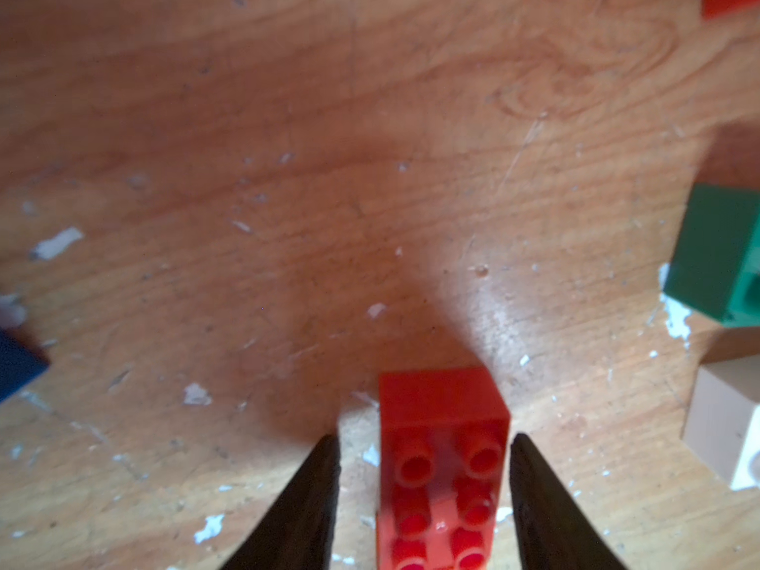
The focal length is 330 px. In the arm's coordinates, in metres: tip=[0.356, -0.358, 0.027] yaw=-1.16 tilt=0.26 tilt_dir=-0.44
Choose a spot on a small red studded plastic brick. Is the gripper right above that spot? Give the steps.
Small red studded plastic brick: at (443, 410)
Where the gripper would land: (424, 453)
Gap right in the image ≈ 0.003 m
Gap up in the image ≈ 0.020 m
Image right, in the arm's axes = (cos(yaw), sin(yaw)) = (cos(-1.16), sin(-1.16)) = (0.399, -0.917)
Image up, in the arm's axes = (-sin(yaw), cos(yaw)) = (0.917, 0.399)
Move = gap right × image right + gap up × image up = 0.003 × (0.399, -0.917) + 0.020 × (0.917, 0.399) = (0.020, 0.005) m
Goal = tip + move = (0.356, -0.358) + (0.020, 0.005) = (0.376, -0.353) m
Distance to move = √(0.020² + 0.005²) = 0.021 m
Lined up (within 0.02 m)? 0.021 ≥ 0.02, so no
